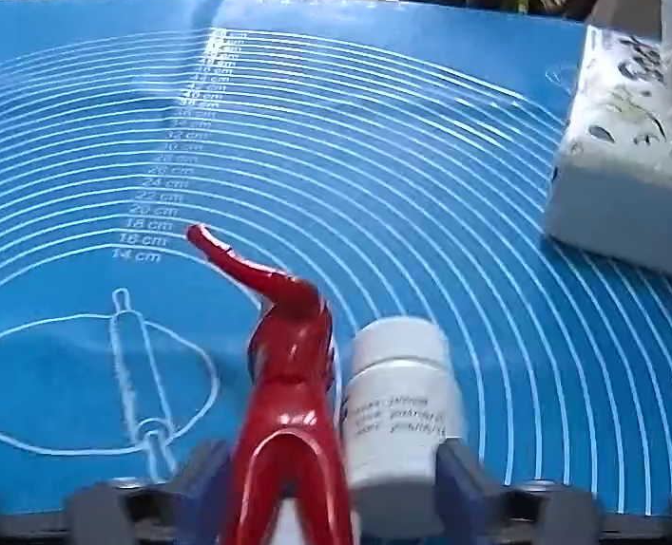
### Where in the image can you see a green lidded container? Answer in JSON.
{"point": null}

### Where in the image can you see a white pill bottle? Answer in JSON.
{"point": [398, 415]}

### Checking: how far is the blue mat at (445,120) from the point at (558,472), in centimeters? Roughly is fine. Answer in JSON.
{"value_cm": 21}

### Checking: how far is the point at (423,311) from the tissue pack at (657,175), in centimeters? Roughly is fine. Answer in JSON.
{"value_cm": 11}

